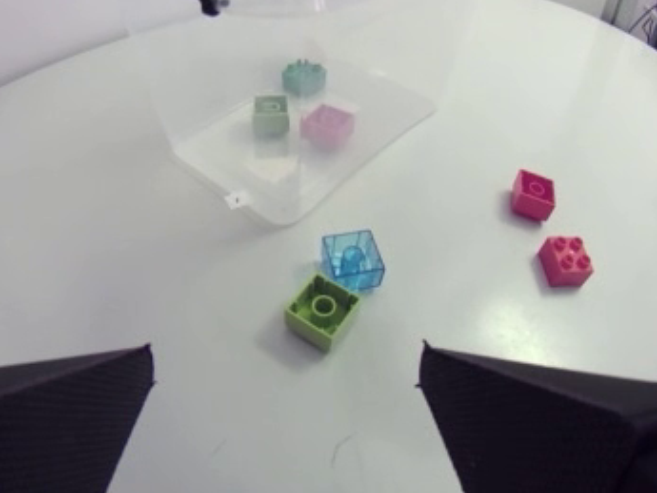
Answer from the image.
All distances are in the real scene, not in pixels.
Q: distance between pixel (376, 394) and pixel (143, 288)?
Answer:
0.160 m
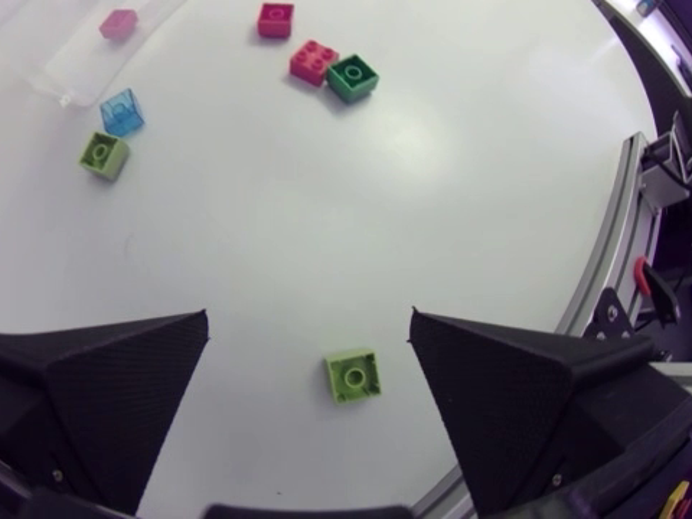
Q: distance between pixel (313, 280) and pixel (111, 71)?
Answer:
0.286 m
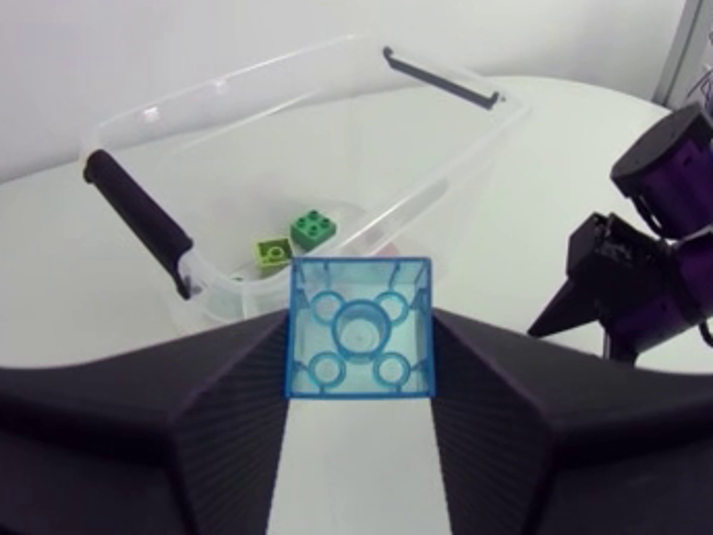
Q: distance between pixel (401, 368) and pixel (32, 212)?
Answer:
0.520 m
